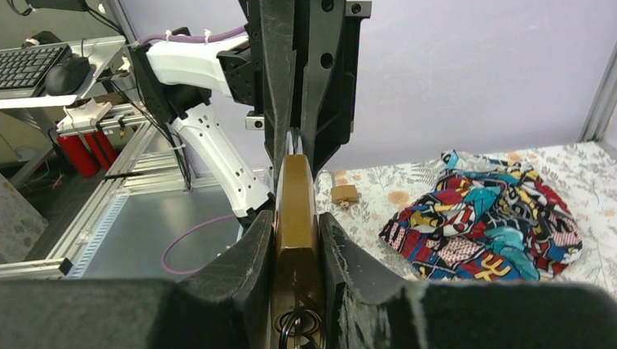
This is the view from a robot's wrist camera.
The spot at pixel (200, 144) or the spot at pixel (102, 85), farther from camera?

spot at pixel (102, 85)

Tell me the distance from the viewpoint to the spot at pixel (178, 197). Answer in millimetres. A rough figure will do. Number only.

906

Which has more distance from the camera: the spot at pixel (109, 173) or the spot at pixel (10, 186)?

spot at pixel (10, 186)

Has the spot at pixel (436, 272) got more than 300 mm of space between it and the camera? True or false?

True.

Quick one: depth of the spot at pixel (31, 252) in millimetres? A rough figure will do. Number only.

2088

